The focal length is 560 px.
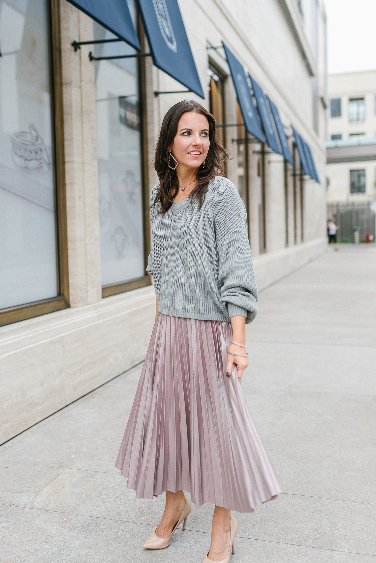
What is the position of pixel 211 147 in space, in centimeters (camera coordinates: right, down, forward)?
(10, -60, 253)

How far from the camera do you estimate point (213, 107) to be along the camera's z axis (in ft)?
35.7

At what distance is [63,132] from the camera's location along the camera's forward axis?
499 cm

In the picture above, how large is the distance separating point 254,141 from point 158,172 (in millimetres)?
9796

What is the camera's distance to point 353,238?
1632 inches

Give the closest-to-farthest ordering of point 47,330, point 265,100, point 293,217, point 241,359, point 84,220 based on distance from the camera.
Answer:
point 241,359, point 47,330, point 84,220, point 265,100, point 293,217

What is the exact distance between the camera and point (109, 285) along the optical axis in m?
5.92

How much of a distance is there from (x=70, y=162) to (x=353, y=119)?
6112 cm

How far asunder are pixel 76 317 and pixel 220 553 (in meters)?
2.81

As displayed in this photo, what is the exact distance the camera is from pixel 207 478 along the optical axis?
95.5 inches

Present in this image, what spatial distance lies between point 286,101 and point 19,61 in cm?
1422

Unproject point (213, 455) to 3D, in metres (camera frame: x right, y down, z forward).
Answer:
(0.11, 0.74, 2.40)

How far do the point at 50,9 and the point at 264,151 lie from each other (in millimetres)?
9273

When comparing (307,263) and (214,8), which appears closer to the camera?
(214,8)

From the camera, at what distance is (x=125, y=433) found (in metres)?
2.65

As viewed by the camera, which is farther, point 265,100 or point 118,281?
point 265,100

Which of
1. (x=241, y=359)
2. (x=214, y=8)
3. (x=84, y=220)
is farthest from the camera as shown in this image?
(x=214, y=8)

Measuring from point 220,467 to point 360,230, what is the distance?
4138cm

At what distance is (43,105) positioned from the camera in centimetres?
482

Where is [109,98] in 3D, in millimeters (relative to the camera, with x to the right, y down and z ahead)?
(-851, -1977, 6046)

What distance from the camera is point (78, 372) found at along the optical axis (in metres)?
4.77

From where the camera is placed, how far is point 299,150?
60.0 ft

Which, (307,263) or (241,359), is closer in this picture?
(241,359)
